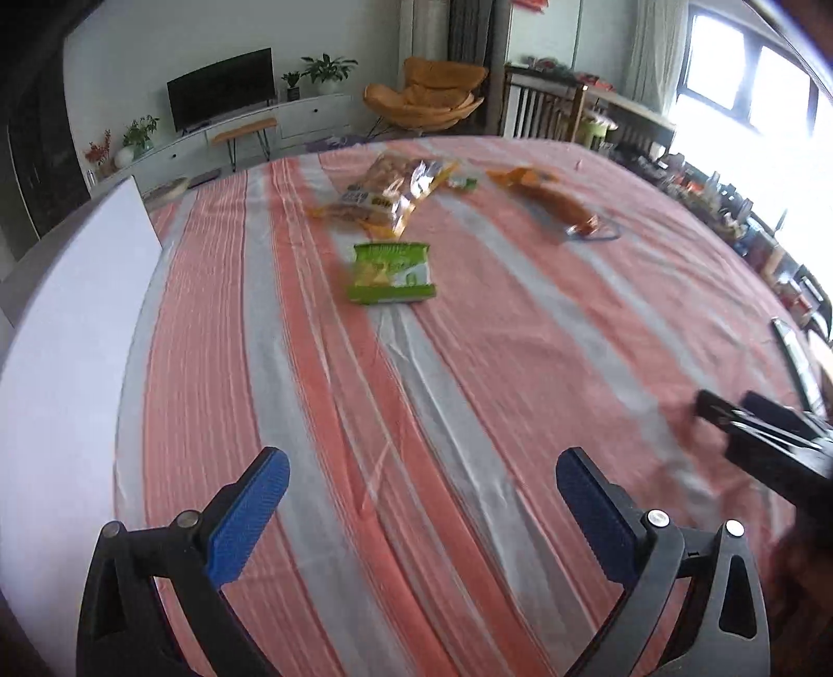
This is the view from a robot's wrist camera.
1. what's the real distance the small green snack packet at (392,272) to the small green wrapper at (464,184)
Approximately 7.7 inches
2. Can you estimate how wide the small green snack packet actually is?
Approximately 2.0 inches
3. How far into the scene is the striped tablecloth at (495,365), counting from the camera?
Approximately 6.9 inches
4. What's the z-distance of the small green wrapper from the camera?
Approximately 12.8 inches
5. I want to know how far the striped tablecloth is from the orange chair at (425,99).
Approximately 84.7 inches
